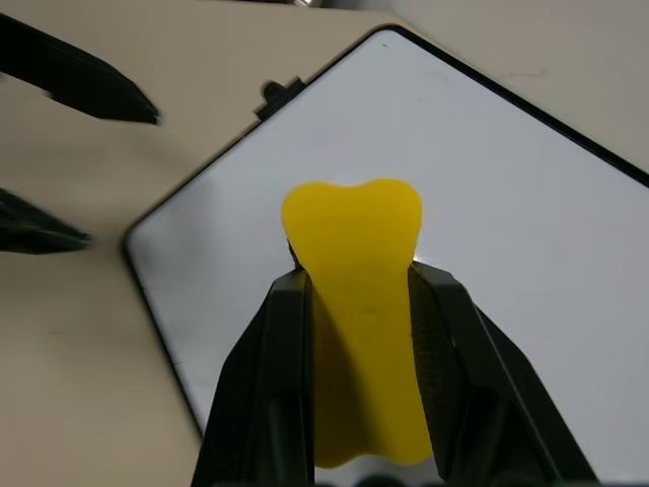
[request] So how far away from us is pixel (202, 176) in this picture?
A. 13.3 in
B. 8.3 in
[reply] B
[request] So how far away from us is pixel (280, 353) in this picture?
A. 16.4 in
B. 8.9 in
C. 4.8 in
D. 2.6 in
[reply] D
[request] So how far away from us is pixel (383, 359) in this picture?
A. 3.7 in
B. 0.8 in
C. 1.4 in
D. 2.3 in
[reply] A
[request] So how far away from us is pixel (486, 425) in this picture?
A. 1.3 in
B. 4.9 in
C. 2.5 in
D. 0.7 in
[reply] C
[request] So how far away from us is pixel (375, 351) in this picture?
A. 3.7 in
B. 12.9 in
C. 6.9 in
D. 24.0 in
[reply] A
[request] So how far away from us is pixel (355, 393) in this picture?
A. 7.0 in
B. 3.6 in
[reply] B
